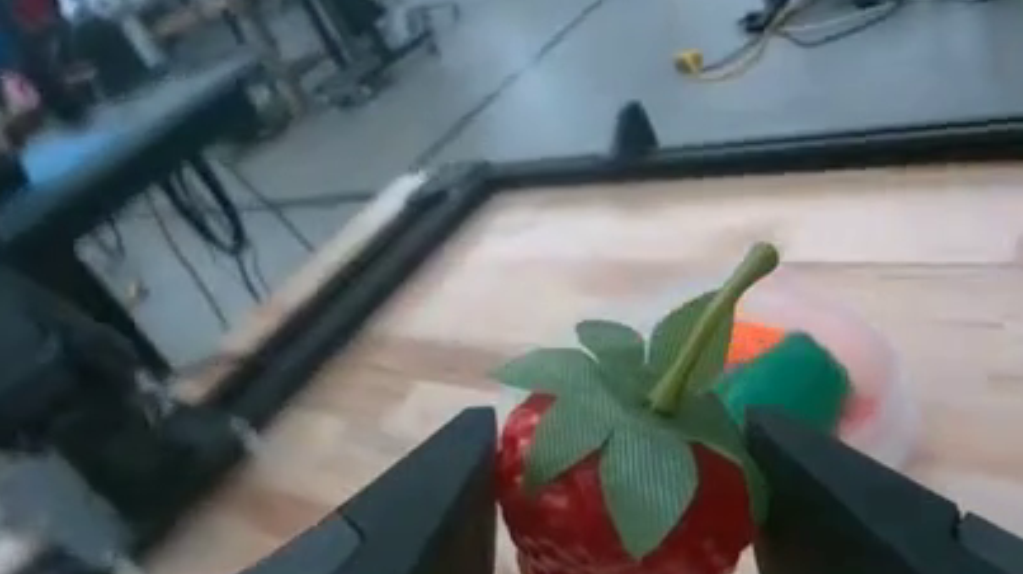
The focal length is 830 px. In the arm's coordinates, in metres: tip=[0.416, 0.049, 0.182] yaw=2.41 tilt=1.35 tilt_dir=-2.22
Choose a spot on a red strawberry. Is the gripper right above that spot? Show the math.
Red strawberry: at (618, 501)
Going straight down, the gripper lands at: (625, 438)
Offset right in the picture ≈ 0.000 m
Offset up in the picture ≈ -0.017 m
Picture right, in the arm's axes = (cos(yaw), sin(yaw)) = (cos(2.41), sin(2.41)) = (-0.744, 0.668)
Picture up, in the arm's axes = (-sin(yaw), cos(yaw)) = (-0.668, -0.744)
Move = offset right · picture right + offset up · picture up = 0.000 · (-0.744, 0.668) + (-0.017) · (-0.668, -0.744) = (0.011, 0.013) m
New position = tip + move = (0.416, 0.049) + (0.011, 0.013) = (0.427, 0.062) m
Distance to move = √(0.011² + 0.013²) = 0.017 m
Lined up (within 0.02 m)? 0.017 < 0.02, so yes
